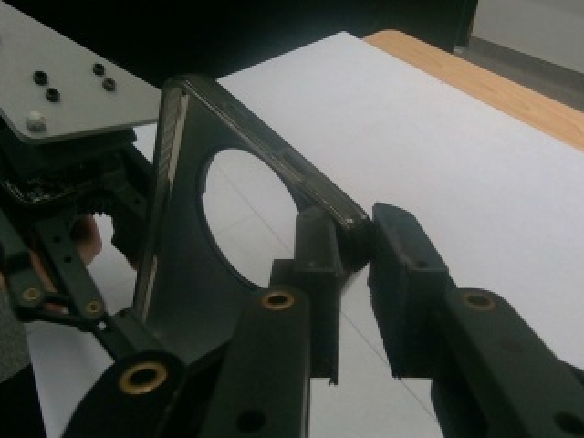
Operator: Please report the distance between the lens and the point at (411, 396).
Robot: The camera is 9.7 in from the point at (411, 396).
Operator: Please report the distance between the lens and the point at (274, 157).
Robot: The camera is 4.5 in from the point at (274, 157).
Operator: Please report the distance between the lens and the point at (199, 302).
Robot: The camera is 6.7 in from the point at (199, 302).
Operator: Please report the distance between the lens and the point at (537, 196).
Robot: The camera is 13.7 in from the point at (537, 196).
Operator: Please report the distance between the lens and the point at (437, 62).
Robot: The camera is 22.4 in from the point at (437, 62).
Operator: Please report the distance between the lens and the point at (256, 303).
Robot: The camera is 2.8 in from the point at (256, 303).
